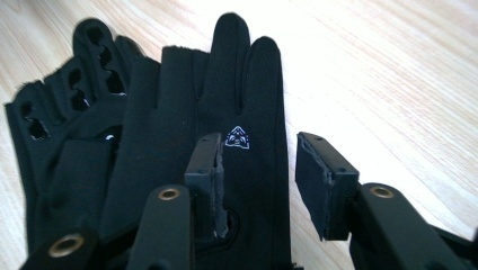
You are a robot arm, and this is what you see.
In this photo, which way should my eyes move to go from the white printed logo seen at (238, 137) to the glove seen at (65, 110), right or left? left
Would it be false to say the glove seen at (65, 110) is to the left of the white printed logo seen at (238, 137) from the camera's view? no
